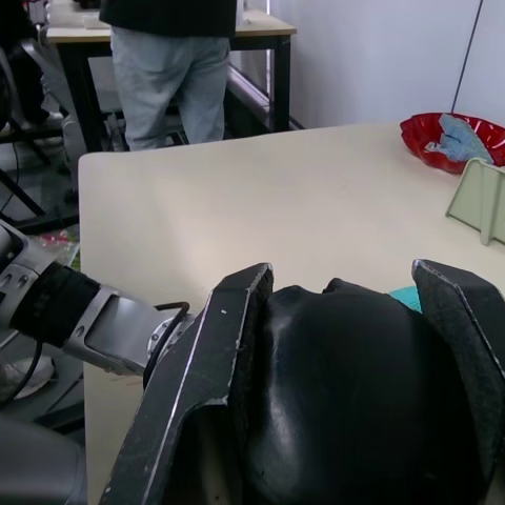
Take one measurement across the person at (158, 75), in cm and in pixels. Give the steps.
Physical size: about 31.5 cm
Opposite edges: (116, 75), (226, 75)
Size in pixels = 226 - 116 = 110 px
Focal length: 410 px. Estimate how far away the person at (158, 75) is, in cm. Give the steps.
Depth = focal length * physical size / size in pixels = 410 * 31.5 / 110 = 117.4 cm
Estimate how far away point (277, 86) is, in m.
1.455
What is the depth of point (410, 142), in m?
0.781
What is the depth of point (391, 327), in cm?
7.8
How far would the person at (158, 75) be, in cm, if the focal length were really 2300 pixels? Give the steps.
Depth = focal length * physical size / size in pixels = 2300 * 31.5 / 110 = 658.6 cm
